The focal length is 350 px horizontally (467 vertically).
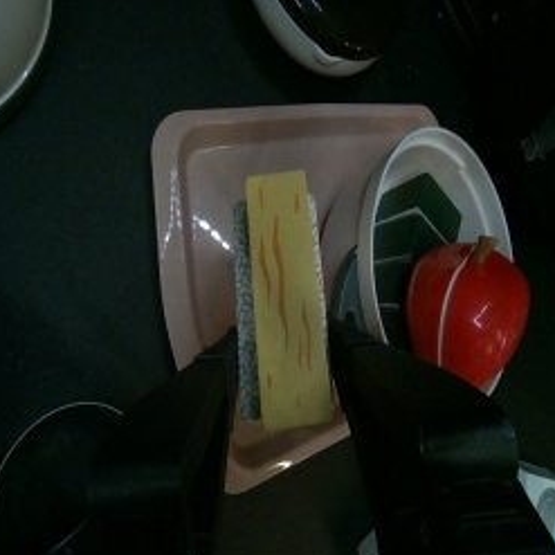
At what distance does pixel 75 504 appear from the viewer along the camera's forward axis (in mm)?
155

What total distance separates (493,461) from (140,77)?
20.1cm

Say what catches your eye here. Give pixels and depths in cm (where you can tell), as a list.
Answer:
- white bowl (428, 165)
- pale pink plate (214, 165): 21.0 cm
- red ball (463, 308): 17.5 cm
- egg sushi (288, 308)

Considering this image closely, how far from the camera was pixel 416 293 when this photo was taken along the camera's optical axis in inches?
7.51

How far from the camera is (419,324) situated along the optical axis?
0.186 m

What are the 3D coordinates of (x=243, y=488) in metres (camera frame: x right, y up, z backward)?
(-0.018, -0.084, -0.184)

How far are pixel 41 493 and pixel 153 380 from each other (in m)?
0.058

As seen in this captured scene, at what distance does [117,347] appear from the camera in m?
0.174

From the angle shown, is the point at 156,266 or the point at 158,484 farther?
the point at 156,266

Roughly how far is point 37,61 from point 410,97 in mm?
269

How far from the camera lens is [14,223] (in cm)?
16.0

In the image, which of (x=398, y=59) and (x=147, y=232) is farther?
(x=398, y=59)

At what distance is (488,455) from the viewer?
0.072m

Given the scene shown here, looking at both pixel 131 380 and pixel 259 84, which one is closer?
pixel 131 380

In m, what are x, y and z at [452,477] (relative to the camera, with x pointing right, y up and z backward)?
(0.036, -0.031, -0.071)

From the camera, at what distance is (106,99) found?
182mm

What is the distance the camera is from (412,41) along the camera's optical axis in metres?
0.309

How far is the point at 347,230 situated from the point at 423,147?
2.78 inches
